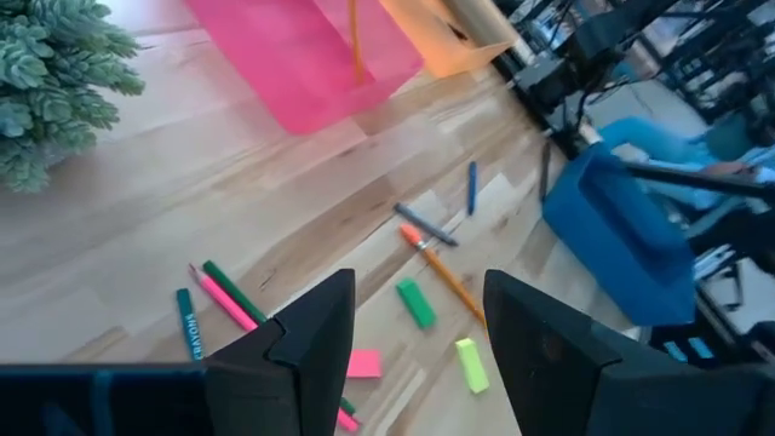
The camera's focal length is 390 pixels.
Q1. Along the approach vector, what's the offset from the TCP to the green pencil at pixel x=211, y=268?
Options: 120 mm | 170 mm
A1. 170 mm

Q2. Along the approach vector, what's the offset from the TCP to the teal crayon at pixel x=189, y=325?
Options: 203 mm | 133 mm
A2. 133 mm

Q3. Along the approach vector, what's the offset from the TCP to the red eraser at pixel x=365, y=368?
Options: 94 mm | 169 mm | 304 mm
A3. 169 mm

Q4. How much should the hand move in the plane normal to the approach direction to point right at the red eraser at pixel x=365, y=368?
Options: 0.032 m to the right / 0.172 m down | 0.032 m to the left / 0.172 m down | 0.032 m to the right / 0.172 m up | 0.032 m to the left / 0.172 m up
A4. 0.032 m to the left / 0.172 m down

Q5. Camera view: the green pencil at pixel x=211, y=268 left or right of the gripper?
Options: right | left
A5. left

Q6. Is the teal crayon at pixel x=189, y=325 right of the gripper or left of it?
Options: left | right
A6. left

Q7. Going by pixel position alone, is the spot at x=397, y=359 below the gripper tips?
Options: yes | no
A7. yes

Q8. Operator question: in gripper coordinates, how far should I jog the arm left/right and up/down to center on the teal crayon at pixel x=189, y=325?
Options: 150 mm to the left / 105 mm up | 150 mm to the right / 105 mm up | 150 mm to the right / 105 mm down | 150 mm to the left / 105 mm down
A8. 150 mm to the left / 105 mm down

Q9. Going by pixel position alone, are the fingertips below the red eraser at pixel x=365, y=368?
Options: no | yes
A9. no

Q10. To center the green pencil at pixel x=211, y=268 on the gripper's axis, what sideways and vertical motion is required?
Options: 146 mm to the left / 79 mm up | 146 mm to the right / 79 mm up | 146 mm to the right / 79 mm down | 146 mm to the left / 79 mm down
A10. 146 mm to the left / 79 mm down

